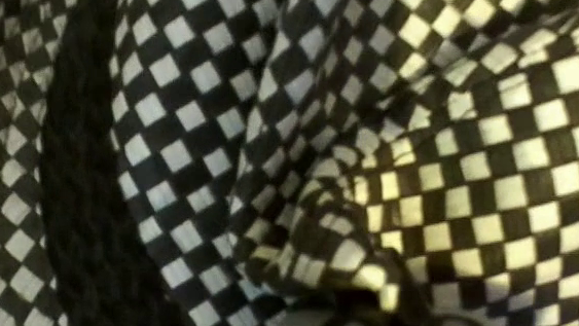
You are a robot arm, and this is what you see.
**Depth to the surface at 415,297, please. [mm]**
142 mm

**depth of the surface at 486,323
[mm]**
149 mm

**What's the camera's distance to the surface at 355,270? [mm]**
139 mm

**From where this photo was taken, how far away is the surface at 424,293? [mm]**
147 mm

